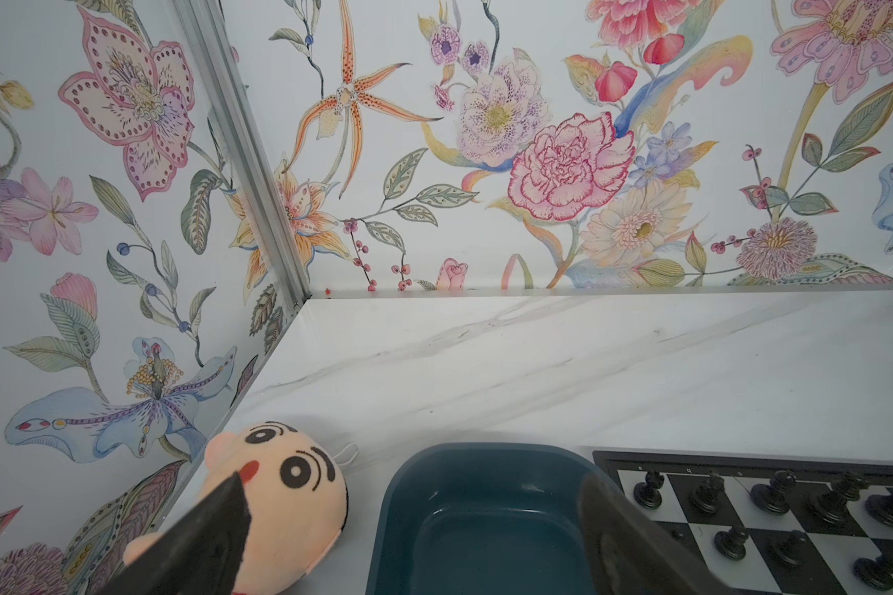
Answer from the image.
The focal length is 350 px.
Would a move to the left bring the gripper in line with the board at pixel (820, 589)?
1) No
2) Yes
1) No
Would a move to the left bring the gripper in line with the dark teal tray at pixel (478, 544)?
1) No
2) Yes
1) No
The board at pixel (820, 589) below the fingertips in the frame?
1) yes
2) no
1) yes
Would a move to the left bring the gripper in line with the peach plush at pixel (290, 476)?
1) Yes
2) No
1) Yes
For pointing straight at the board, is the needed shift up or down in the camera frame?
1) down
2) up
1) down
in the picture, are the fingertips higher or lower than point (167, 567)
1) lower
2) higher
2) higher
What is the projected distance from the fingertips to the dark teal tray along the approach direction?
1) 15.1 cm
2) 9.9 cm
2) 9.9 cm
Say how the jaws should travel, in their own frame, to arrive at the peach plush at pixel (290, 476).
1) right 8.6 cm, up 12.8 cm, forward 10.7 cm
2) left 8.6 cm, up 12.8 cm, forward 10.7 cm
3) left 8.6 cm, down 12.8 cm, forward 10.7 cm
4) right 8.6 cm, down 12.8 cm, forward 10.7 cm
3) left 8.6 cm, down 12.8 cm, forward 10.7 cm
